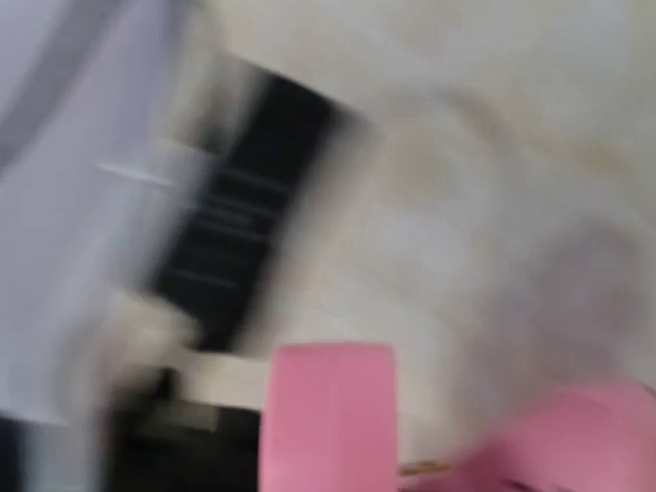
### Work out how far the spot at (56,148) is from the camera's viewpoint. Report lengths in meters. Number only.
0.533

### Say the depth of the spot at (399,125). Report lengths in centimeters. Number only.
26.5

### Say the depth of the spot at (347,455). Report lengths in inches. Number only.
3.0

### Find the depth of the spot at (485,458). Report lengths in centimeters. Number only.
16.7

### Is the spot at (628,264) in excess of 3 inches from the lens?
yep

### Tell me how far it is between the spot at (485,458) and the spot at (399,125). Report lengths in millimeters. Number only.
143

